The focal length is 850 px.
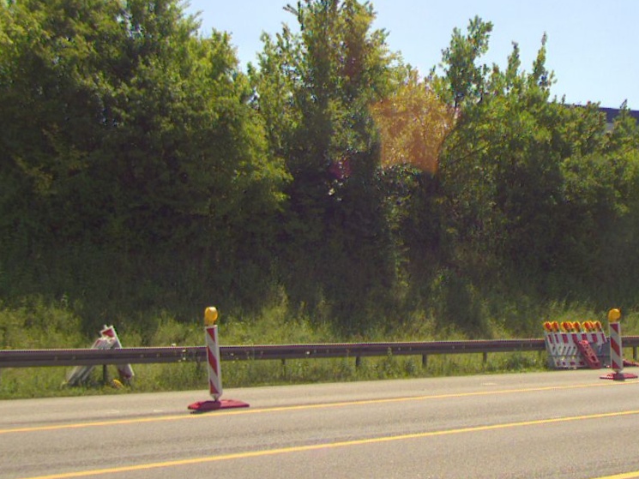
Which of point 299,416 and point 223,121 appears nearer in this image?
point 299,416

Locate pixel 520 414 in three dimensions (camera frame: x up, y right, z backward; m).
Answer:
(-2.37, 2.83, -11.82)

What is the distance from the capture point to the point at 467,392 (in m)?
15.3

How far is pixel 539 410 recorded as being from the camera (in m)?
12.4

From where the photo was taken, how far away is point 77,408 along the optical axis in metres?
12.9

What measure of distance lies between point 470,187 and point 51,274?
15572 millimetres

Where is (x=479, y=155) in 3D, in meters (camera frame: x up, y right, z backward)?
(3.06, 6.15, -32.72)

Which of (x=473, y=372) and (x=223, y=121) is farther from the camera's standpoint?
(x=223, y=121)

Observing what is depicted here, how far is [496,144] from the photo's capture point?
32.1 metres

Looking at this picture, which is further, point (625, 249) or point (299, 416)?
point (625, 249)

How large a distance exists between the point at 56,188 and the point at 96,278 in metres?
2.72

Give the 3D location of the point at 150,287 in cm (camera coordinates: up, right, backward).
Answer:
(-122, -443, -2240)

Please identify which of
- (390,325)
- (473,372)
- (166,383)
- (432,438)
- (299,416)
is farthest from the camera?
(390,325)

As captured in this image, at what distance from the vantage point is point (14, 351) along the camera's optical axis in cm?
1536

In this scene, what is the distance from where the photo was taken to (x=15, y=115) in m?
23.4

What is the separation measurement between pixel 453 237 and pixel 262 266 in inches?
343

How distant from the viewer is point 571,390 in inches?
607

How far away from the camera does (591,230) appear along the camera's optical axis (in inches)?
1403

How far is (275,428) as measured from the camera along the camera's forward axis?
34.8 feet

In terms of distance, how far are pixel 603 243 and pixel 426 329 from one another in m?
11.9

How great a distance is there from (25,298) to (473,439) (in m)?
13.6

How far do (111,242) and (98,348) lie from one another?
797 cm

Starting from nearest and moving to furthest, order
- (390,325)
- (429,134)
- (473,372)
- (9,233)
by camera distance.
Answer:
1. (473,372)
2. (9,233)
3. (390,325)
4. (429,134)
